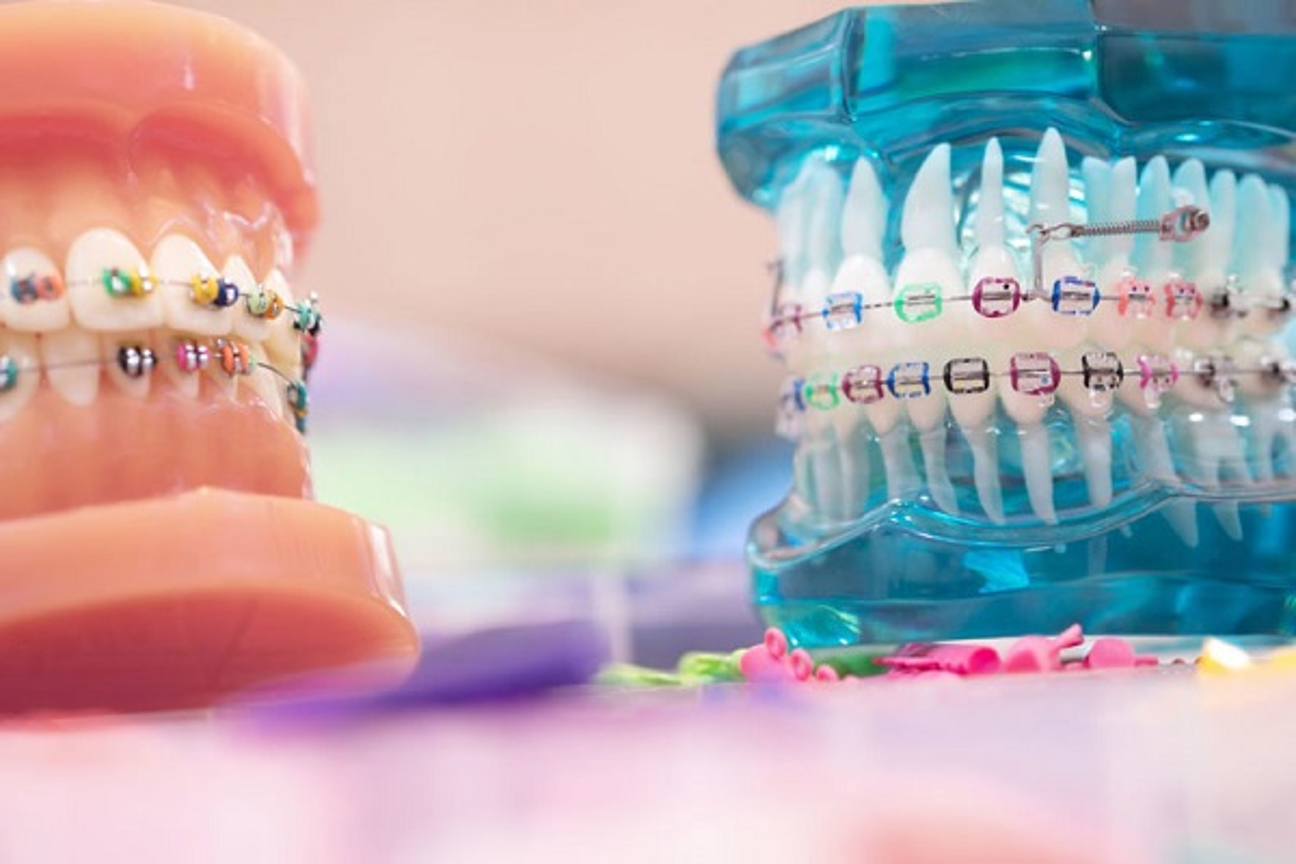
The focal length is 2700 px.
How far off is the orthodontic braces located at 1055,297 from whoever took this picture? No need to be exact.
Somewhere near 284 millimetres.
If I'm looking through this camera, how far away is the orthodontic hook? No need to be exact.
286 millimetres from the camera.
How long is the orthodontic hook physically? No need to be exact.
Somewhere around 19 millimetres.
